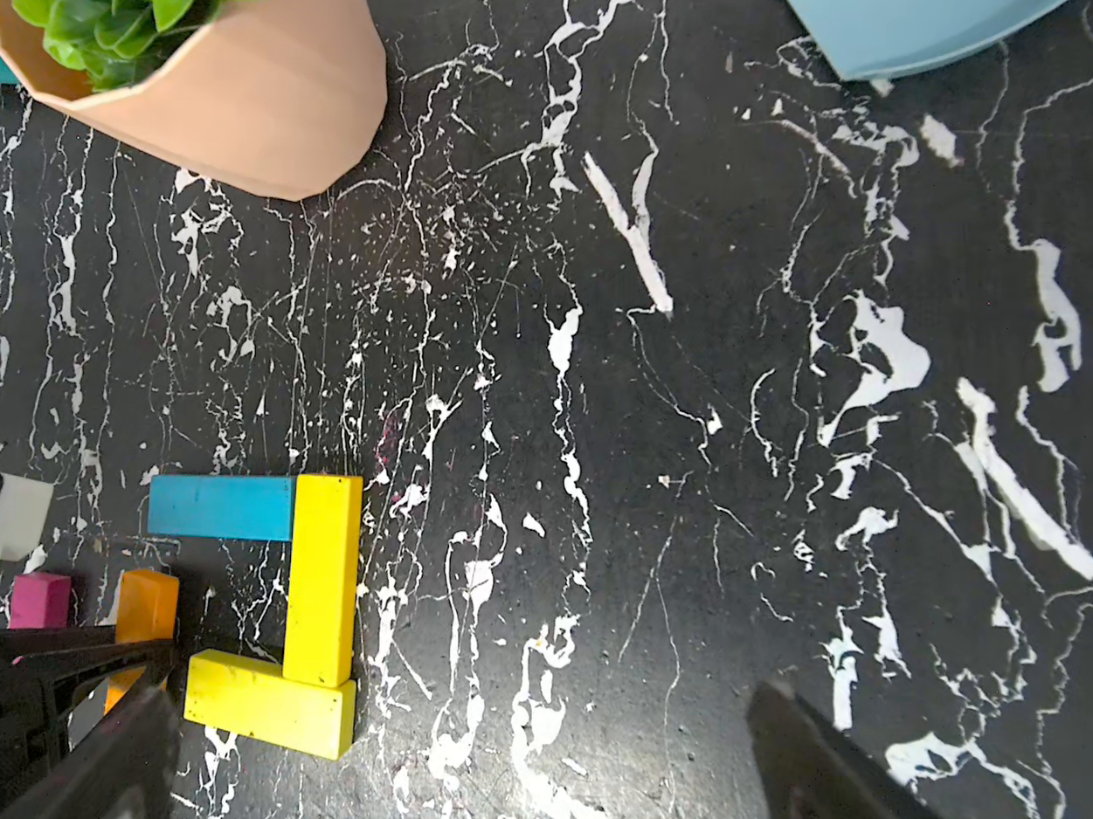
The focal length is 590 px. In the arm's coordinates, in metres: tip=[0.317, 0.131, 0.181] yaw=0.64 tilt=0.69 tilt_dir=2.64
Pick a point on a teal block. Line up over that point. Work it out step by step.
Teal block: at (200, 506)
Where the gripper would land: (601, 572)
Gap right in the picture: about -0.203 m
Gap up in the picture: about 0.022 m
Picture right, in the arm's axes = (cos(yaw), sin(yaw)) = (cos(0.64), sin(0.64)) = (0.802, 0.597)
Picture up, in the arm's axes = (-sin(yaw), cos(yaw)) = (-0.597, 0.802)
Move = gap right * picture right + gap up * picture up = -0.203 * (0.802, 0.597) + 0.022 * (-0.597, 0.802) = (-0.176, -0.104) m
New position = tip + move = (0.317, 0.131) + (-0.176, -0.104) = (0.141, 0.027) m
Distance to move = sqrt((-0.176)^2 + (-0.104)^2) = 0.204 m
Lined up before the move (within 0.02 m)? 0.204 >= 0.02, so no
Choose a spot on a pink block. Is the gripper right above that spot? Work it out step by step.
Pink block: at (37, 590)
Where the gripper would land: (601, 572)
Gap right in the picture: about -0.319 m
Gap up in the picture: about -0.025 m
Picture right, in the arm's axes = (cos(yaw), sin(yaw)) = (cos(0.64), sin(0.64)) = (0.802, 0.597)
Picture up, in the arm's axes = (-sin(yaw), cos(yaw)) = (-0.597, 0.802)
Move = gap right * picture right + gap up * picture up = -0.319 * (0.802, 0.597) + (-0.025) * (-0.597, 0.802) = (-0.241, -0.210) m
New position = tip + move = (0.317, 0.131) + (-0.241, -0.210) = (0.076, -0.079) m
Distance to move = sqrt((-0.241)^2 + (-0.210)^2) = 0.320 m
Lined up (within 0.02 m)? 0.320 >= 0.02, so no
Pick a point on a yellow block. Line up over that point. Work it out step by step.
Yellow block: at (241, 696)
Where the gripper would land: (601, 572)
Gap right in the picture: about -0.172 m
Gap up in the picture: about -0.062 m
Picture right, in the arm's axes = (cos(yaw), sin(yaw)) = (cos(0.64), sin(0.64)) = (0.802, 0.597)
Picture up, in the arm's axes = (-sin(yaw), cos(yaw)) = (-0.597, 0.802)
Move = gap right * picture right + gap up * picture up = -0.172 * (0.802, 0.597) + (-0.062) * (-0.597, 0.802) = (-0.101, -0.152) m
New position = tip + move = (0.317, 0.131) + (-0.101, -0.152) = (0.216, -0.021) m
Distance to move = sqrt((-0.101)^2 + (-0.152)^2) = 0.182 m
Lined up before the move (within 0.02 m)? 0.182 >= 0.02, so no
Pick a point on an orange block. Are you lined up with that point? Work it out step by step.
Orange block: at (148, 598)
Where the gripper would land: (601, 572)
Gap right in the picture: about -0.228 m
Gap up in the picture: about -0.022 m
Picture right, in the arm's axes = (cos(yaw), sin(yaw)) = (cos(0.64), sin(0.64)) = (0.802, 0.597)
Picture up, in the arm's axes = (-sin(yaw), cos(yaw)) = (-0.597, 0.802)
Move = gap right * picture right + gap up * picture up = -0.228 * (0.802, 0.597) + (-0.022) * (-0.597, 0.802) = (-0.170, -0.154) m
New position = tip + move = (0.317, 0.131) + (-0.170, -0.154) = (0.147, -0.023) m
Distance to move = sqrt((-0.170)^2 + (-0.154)^2) = 0.229 m
Lined up (within 0.02 m)? 0.229 >= 0.02, so no
